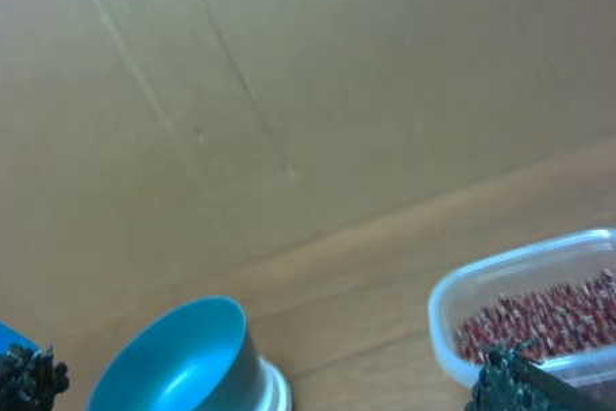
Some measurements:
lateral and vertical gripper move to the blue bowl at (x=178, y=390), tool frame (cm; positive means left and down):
(9.5, 28.7)
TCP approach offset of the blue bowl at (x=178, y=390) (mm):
265
